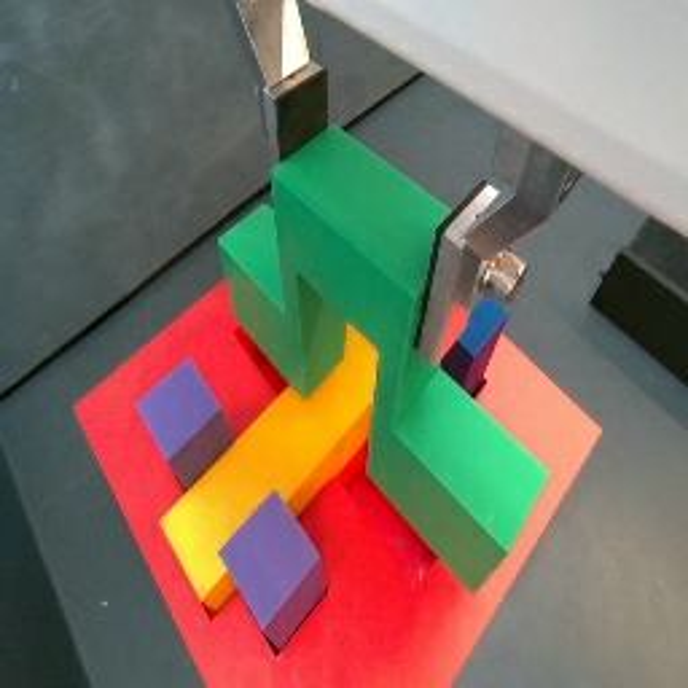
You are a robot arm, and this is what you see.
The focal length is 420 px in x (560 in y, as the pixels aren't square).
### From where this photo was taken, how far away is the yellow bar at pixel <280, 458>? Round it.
22 centimeters

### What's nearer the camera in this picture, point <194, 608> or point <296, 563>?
Point <296, 563>

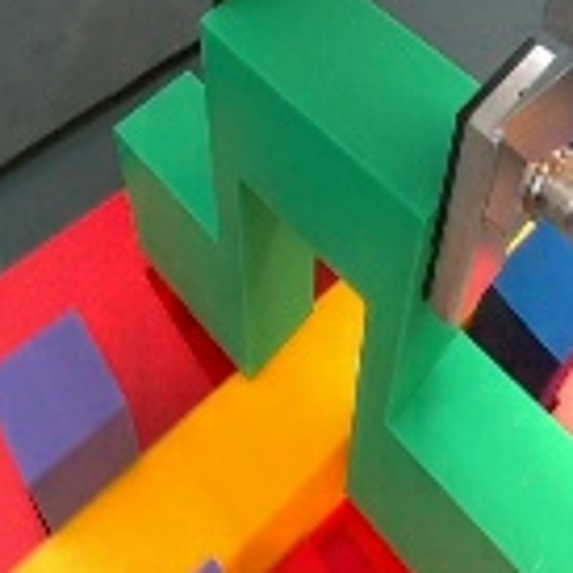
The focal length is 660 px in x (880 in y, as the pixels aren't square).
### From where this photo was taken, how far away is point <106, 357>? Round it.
25 centimeters

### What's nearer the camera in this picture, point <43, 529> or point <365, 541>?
Point <43, 529>

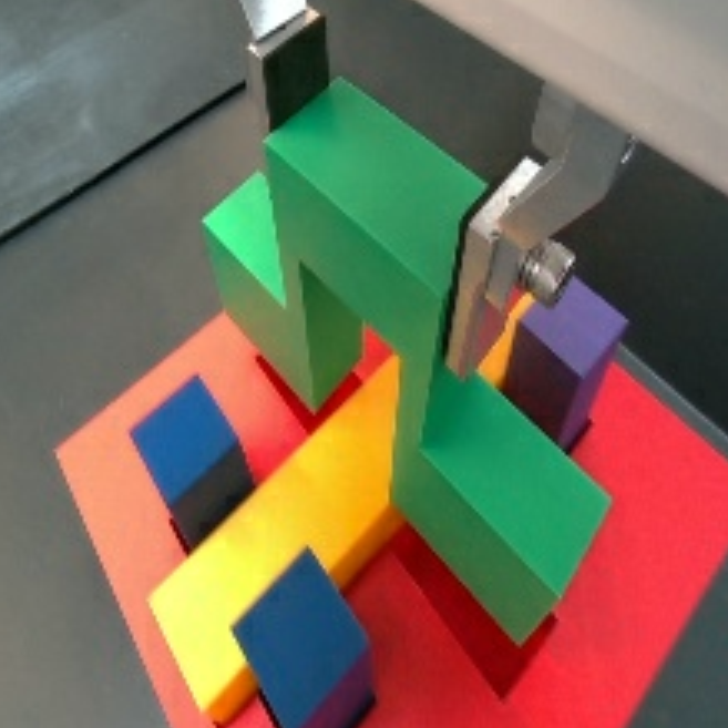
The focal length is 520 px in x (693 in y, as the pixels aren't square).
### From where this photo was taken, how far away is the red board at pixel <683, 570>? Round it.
21 centimeters

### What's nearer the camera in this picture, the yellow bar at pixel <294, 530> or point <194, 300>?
The yellow bar at pixel <294, 530>

